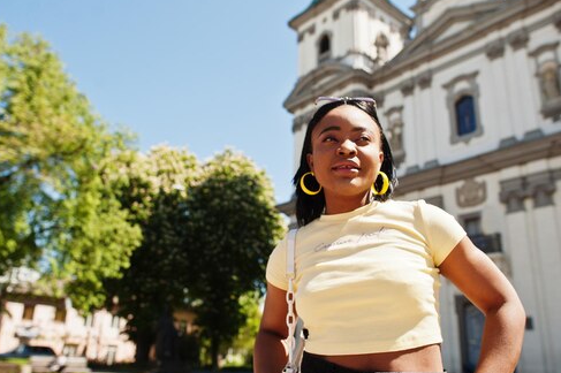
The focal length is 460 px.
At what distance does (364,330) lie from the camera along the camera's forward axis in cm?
152

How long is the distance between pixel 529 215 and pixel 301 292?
18905mm

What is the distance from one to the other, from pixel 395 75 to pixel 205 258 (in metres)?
14.4

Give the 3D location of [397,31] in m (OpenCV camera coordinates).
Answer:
(7.67, -10.12, 30.23)

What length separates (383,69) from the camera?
83.3 feet

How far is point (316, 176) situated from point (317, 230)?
225 millimetres

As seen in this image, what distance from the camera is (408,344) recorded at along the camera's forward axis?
1.49 metres

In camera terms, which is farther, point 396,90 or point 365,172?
point 396,90

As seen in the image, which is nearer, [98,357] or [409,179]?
[409,179]

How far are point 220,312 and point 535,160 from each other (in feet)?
59.4

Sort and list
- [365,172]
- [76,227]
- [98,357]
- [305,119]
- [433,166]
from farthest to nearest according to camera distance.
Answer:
[98,357] > [305,119] > [433,166] > [76,227] > [365,172]

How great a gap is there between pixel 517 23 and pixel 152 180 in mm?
19531

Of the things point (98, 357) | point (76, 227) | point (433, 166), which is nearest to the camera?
point (76, 227)

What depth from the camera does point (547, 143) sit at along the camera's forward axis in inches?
702

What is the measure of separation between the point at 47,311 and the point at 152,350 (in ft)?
31.7

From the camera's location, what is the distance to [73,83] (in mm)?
17587

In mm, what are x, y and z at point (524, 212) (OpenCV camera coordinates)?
(9529, 1013, 18081)

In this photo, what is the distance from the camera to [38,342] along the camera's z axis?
127ft

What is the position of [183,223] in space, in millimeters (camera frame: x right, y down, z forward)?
(-5394, 2089, 25649)

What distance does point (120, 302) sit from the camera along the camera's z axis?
1010 inches

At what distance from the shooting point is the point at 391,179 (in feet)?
6.94

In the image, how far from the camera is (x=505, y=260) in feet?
58.6

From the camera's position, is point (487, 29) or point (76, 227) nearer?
point (76, 227)
